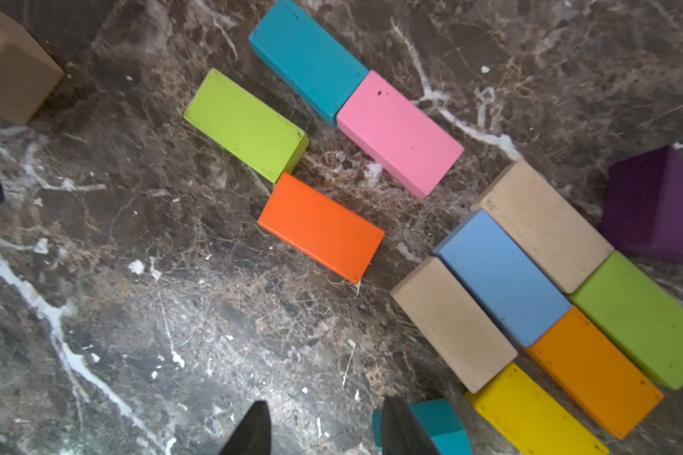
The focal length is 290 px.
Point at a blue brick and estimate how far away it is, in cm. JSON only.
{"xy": [290, 41], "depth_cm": 15.1}
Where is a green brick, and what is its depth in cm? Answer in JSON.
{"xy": [238, 121], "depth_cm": 15.3}
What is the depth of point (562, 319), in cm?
13.8
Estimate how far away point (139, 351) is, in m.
0.172
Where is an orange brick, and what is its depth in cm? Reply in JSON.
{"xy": [584, 363], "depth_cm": 13.8}
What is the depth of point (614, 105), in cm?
15.0
